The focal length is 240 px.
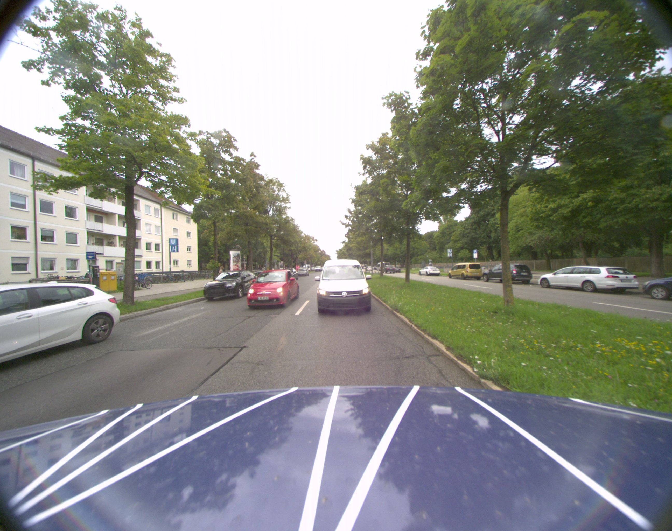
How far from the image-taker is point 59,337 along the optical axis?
4.67 metres

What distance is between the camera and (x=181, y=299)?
1307cm

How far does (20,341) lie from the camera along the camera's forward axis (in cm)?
408

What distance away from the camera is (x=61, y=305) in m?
5.15

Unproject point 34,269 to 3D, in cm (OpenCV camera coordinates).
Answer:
(-2932, 15, 2282)

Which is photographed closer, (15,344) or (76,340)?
(15,344)

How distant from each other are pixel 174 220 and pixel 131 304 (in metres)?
41.6

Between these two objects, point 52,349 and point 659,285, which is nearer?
point 52,349

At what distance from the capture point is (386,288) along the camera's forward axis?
1366 centimetres

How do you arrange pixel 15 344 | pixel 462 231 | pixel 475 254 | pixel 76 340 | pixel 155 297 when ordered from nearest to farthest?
pixel 15 344, pixel 76 340, pixel 155 297, pixel 475 254, pixel 462 231

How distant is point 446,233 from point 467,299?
255 ft

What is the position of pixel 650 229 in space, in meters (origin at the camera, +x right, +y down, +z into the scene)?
(23.56, -2.89, 17.77)

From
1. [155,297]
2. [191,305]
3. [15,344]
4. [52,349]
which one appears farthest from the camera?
[155,297]

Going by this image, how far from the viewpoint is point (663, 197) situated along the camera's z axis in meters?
13.5

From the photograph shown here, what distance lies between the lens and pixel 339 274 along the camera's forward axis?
1011 centimetres

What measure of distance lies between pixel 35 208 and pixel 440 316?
36926mm

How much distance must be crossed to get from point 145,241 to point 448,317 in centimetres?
4477

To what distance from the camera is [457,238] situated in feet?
226

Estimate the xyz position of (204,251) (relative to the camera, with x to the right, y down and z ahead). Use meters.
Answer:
(-31.13, -3.83, 55.20)

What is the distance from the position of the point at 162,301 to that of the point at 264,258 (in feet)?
161

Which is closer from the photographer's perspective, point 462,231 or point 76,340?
point 76,340

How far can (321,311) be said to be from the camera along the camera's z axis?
23.7ft

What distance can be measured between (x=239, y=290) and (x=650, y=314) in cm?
1617
